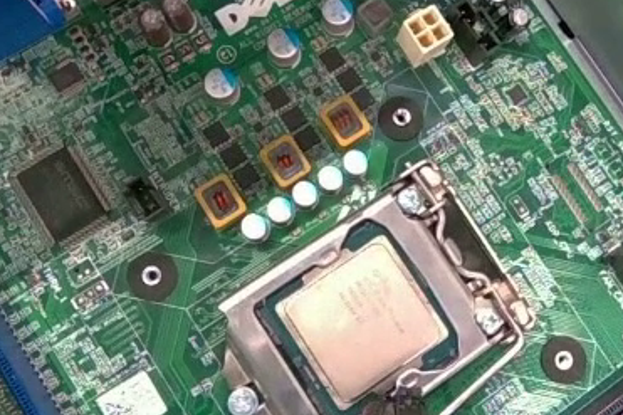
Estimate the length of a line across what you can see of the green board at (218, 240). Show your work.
Actual size ≈ 13.5 cm
Opposite edges: (39, 370), (467, 62)
Size in pixels = √((467 − 39)² + (370 − 62)²) = 527 px
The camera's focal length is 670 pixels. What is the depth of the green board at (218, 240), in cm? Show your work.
Depth = focal length × actual size ÷ size in pixels = 670 × 13.5 ÷ 527 = 17.2 cm
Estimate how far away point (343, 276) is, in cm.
16.5
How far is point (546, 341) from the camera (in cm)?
17.3
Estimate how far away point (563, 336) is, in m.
0.173
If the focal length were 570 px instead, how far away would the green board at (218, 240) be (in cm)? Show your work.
Depth = focal length × actual size ÷ size in pixels = 570 × 13.5 ÷ 527 = 14.6 cm
